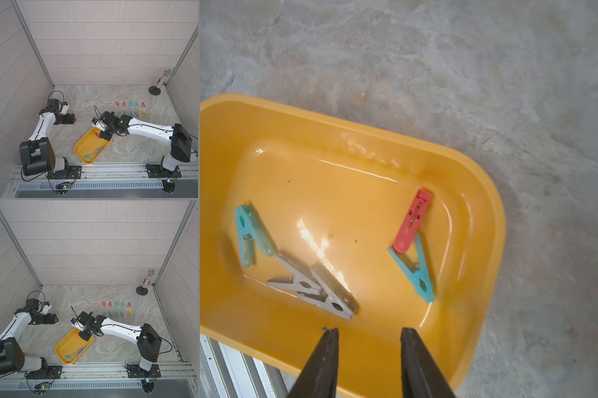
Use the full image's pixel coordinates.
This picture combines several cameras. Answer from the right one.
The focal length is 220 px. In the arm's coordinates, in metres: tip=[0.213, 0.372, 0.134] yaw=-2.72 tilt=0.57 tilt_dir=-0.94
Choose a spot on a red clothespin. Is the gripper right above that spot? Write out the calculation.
Red clothespin: pixel (413, 221)
Going straight down, the gripper lands at: (387, 279)
Gap right in the picture ≈ 0.023 m
Gap up in the picture ≈ 0.050 m
Picture right, in the arm's axes = (cos(yaw), sin(yaw)) = (cos(-2.72), sin(-2.72)) = (-0.912, -0.409)
Picture up, in the arm's axes = (-sin(yaw), cos(yaw)) = (0.409, -0.912)
Move = gap right × picture right + gap up × picture up = 0.023 × (-0.912, -0.409) + 0.050 × (0.409, -0.912) = (-0.001, -0.055) m
New position = tip + move = (0.213, 0.372) + (-0.001, -0.055) = (0.212, 0.317) m
Distance to move = √((-0.001)² + (-0.055)²) = 0.055 m
Lined up (within 0.02 m)? 0.055 ≥ 0.02, so no
